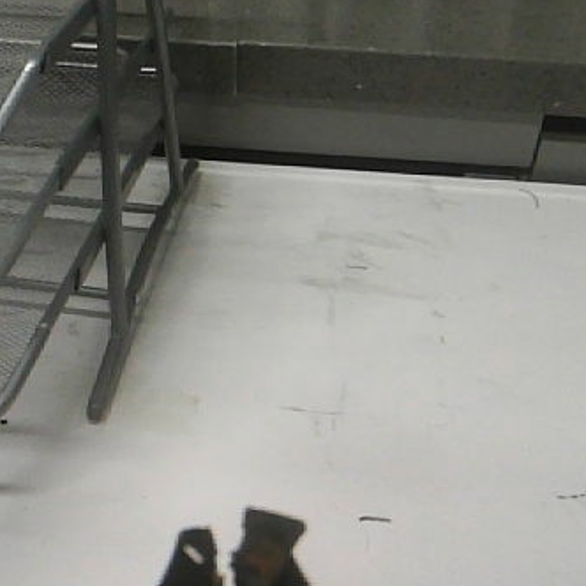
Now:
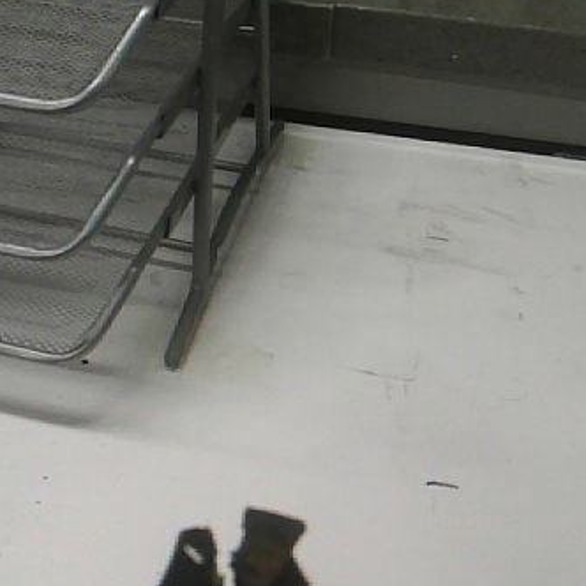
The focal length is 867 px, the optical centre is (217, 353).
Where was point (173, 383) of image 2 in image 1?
[97, 438]
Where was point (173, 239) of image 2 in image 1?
[88, 287]
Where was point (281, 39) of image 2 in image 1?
[187, 79]
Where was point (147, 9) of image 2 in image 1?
[34, 61]
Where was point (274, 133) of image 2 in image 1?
[188, 171]
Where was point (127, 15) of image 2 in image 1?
[18, 67]
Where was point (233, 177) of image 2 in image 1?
[148, 218]
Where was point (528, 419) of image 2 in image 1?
[456, 444]
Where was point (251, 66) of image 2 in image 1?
[157, 108]
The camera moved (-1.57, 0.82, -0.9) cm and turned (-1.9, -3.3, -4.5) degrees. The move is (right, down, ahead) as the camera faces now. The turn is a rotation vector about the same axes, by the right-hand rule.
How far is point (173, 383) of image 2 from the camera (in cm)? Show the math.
In image 1: (97, 438)
Lens distortion: small
With the camera's turn undone = (97, 438) rotated by (1.9, 3.3, 4.5) degrees = (143, 401)
Disparity in x = 143 - 173 = -30 px
Pixels from centre = 143 - 217 = -74 px
Depth = (focal length · move right - pixels from centre · move ahead) / disparity = (867 · (-1.57) - (-74) · (-0.9)) / (-30) = (-1361.19 - 66.6) / (-30) = -1427.79 / (-30) = 47.6 cm
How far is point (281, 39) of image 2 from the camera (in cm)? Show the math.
In image 1: (187, 79)
Lens distortion: small
With the camera's turn undone = (187, 79) rotated by (1.9, 3.3, 4.5) degrees = (260, 47)
Disparity in x = 260 - 281 = -21 px
Pixels from centre = 260 - 217 = 43 px
Depth = (focal length · move right - pixels from centre · move ahead) / disparity = (867 · (-1.57) - 43 · (-0.9)) / (-21) = (-1361.19 - (-38.7)) / (-21) = -1322.49 / (-21) = 63.0 cm
